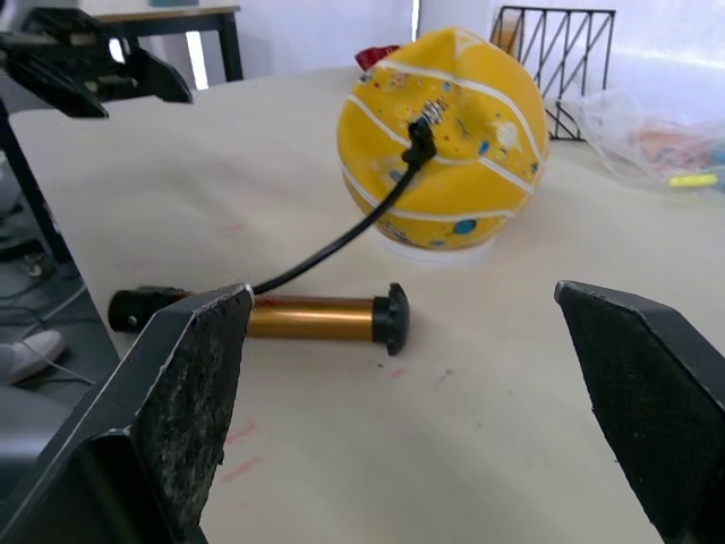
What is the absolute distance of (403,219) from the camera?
333 mm

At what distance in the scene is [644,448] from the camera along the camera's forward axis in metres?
0.073

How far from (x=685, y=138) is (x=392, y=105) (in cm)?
42.6

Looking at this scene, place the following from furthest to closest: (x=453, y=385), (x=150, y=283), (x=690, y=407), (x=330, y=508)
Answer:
(x=150, y=283) → (x=453, y=385) → (x=330, y=508) → (x=690, y=407)

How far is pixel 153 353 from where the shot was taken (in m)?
0.065

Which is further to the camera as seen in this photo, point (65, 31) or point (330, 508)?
point (65, 31)

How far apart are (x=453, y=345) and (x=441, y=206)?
9.9cm

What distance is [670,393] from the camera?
6.6 centimetres

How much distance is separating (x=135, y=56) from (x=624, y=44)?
741 mm

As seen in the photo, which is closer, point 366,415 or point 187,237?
point 366,415

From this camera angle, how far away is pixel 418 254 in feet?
1.226

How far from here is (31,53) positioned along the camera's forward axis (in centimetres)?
29.9

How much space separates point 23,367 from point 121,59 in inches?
41.68

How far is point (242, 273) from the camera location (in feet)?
1.165

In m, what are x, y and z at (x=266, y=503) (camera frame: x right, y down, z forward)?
(-0.046, 0.113, 0.211)

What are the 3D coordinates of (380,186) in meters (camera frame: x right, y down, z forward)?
(0.013, -0.062, 0.341)

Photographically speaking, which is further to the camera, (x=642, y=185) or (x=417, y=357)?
(x=642, y=185)

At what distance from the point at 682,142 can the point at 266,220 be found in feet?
1.700

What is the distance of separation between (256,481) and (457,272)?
217 millimetres

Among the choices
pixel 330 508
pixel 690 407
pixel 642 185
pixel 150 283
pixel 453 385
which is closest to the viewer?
pixel 690 407

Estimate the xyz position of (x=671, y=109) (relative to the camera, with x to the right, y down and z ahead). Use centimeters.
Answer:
(48.8, -25.1, 69.5)

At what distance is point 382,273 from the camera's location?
1.177 ft

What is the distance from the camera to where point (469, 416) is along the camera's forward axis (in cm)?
24.9
